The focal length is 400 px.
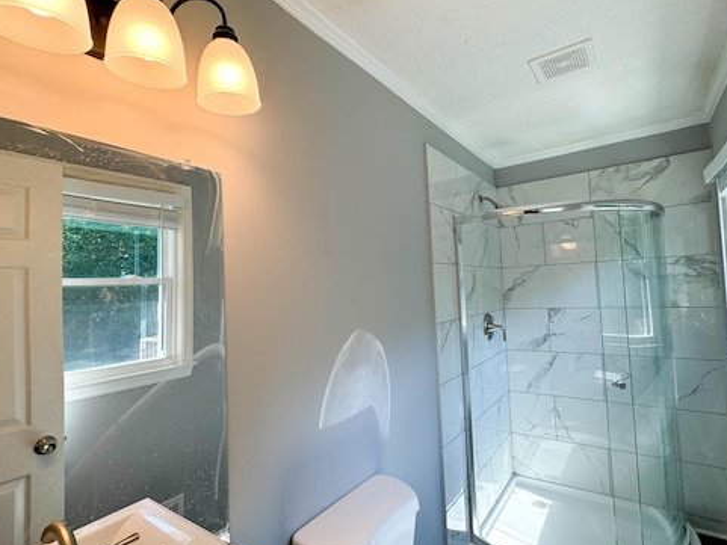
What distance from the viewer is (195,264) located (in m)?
0.98

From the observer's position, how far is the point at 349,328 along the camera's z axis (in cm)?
146

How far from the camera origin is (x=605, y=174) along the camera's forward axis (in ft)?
8.95

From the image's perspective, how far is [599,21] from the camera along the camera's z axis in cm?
152

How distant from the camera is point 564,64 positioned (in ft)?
5.87

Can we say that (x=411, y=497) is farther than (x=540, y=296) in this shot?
No

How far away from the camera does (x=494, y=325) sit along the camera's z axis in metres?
2.72

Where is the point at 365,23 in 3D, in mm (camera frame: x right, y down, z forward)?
(6, -909, 1468)

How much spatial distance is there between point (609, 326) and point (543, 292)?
456 millimetres

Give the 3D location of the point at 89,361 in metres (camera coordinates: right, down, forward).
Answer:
(-0.54, 0.18, 0.79)

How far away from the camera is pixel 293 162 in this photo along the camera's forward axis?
1.28m

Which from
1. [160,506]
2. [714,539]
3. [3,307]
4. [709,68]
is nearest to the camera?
[3,307]

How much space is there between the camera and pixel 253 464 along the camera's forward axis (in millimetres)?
1071

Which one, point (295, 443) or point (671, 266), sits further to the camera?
point (671, 266)

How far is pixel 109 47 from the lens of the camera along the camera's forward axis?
2.52 ft

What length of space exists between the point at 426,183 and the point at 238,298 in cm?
130

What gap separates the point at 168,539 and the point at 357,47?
1.67 m

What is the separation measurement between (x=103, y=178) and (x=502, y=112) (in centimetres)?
207

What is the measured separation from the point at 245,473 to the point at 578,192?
2.76 m

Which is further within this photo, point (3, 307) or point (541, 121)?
point (541, 121)

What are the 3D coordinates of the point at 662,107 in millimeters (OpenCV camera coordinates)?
(1710, -938, 2294)

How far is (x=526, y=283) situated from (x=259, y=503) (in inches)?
93.6

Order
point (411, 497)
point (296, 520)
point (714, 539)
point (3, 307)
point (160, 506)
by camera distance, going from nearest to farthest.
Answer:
point (3, 307) → point (160, 506) → point (296, 520) → point (411, 497) → point (714, 539)
